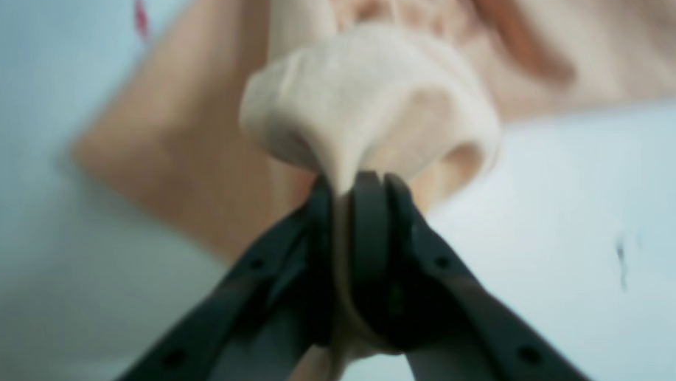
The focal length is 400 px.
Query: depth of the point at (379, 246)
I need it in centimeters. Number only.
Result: 9.3
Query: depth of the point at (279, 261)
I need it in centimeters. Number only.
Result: 8.5
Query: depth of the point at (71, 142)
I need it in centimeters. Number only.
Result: 29.0
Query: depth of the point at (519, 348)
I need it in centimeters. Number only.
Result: 6.1
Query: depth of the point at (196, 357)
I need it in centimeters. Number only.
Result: 6.1
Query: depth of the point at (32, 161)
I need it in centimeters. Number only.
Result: 29.8
